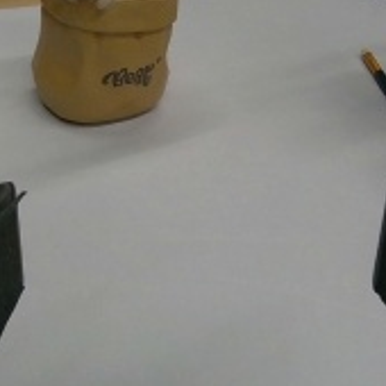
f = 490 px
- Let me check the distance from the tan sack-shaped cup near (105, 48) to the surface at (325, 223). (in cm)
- About 15.3 centimetres, straight-line.
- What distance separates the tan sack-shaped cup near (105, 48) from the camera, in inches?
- It's roughly 10.5 inches from the lens.
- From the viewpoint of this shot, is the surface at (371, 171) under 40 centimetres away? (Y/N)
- Y
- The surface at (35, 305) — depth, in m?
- It's about 0.195 metres away.
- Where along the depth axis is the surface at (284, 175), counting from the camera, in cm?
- Close to 29.9 centimetres.
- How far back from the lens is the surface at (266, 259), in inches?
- Close to 9.6 inches.
